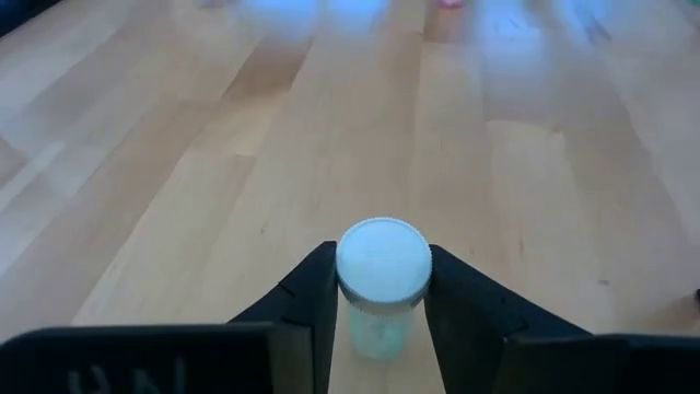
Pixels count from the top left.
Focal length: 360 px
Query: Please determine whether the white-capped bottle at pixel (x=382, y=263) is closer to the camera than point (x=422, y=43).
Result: Yes
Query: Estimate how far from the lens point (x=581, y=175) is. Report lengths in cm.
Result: About 20 centimetres
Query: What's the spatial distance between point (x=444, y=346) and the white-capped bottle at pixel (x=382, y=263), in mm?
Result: About 26 millimetres
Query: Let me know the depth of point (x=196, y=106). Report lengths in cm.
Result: About 25 centimetres
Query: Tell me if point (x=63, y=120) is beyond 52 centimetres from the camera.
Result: No
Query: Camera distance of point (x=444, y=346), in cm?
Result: About 8 centimetres
